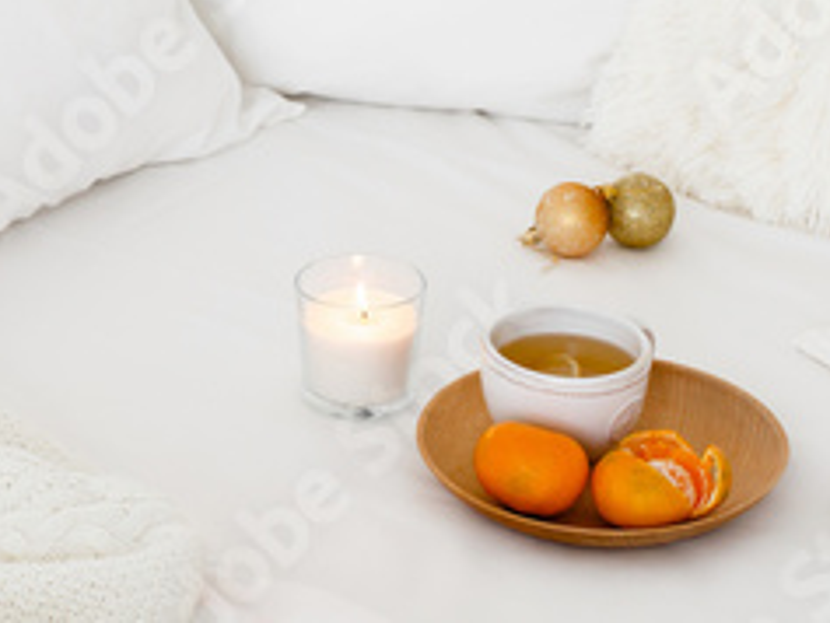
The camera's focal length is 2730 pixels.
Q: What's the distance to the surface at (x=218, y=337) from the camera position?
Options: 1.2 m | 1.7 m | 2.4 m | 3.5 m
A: 1.7 m
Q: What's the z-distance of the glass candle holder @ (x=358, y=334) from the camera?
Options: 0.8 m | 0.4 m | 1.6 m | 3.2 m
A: 1.6 m
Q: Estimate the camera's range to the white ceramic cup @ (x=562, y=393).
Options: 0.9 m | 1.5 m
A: 1.5 m
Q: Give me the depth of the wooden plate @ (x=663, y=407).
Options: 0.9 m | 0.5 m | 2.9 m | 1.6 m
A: 1.6 m
